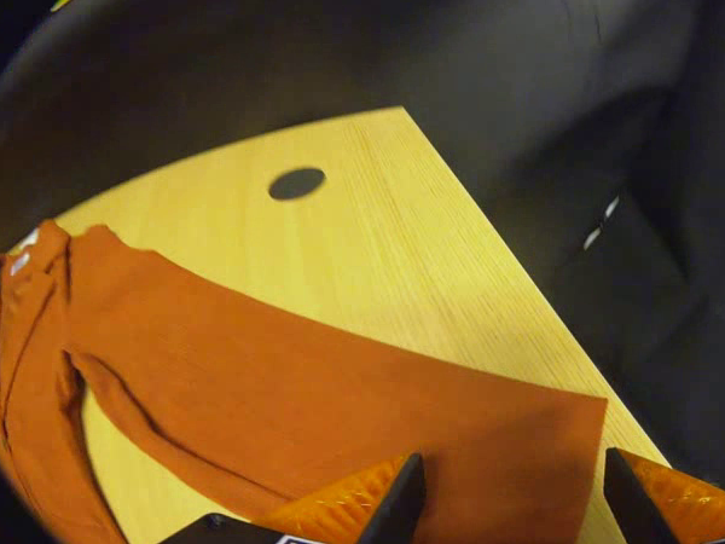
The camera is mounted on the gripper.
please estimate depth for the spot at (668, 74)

The range from the camera to the spot at (668, 74) is 38 centimetres.

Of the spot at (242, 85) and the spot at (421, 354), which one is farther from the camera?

Out of the spot at (421, 354) and the spot at (242, 85), the one further from the camera is the spot at (242, 85).

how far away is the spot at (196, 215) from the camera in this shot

The range from the camera to the spot at (196, 215) is 32 centimetres.

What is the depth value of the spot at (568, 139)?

From the lens, the spot at (568, 139) is about 49 centimetres away.

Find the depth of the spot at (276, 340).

The distance between the lens and the spot at (276, 340) is 21 centimetres.

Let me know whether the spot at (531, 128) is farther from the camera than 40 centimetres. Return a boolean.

true

